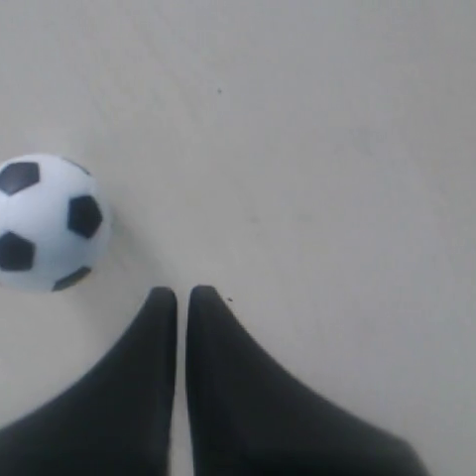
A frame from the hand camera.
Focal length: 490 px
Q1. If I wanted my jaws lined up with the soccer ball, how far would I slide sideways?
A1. Left by 3 cm.

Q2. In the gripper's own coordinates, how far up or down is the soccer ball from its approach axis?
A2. Up by 4 cm.

